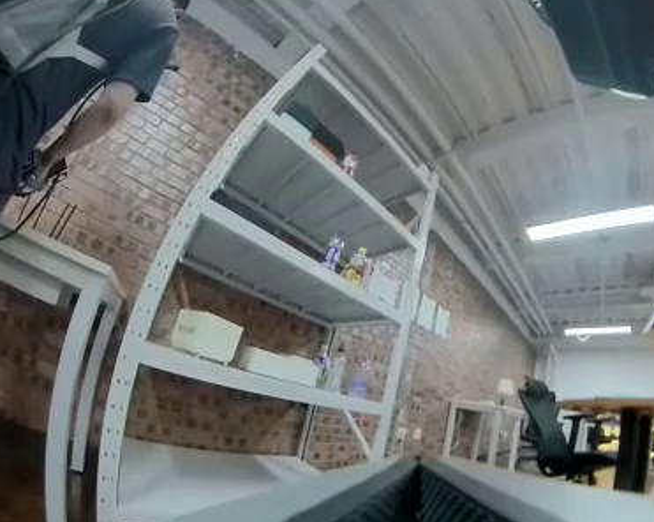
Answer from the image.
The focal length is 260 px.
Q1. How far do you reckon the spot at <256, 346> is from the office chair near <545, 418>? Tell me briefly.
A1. A string stretched from the spot at <256, 346> to the office chair near <545, 418> would measure 1.92m.

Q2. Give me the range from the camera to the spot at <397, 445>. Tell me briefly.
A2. From the lens, the spot at <397, 445> is about 1.60m away.

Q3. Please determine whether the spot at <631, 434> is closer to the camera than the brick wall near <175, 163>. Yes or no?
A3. Yes.

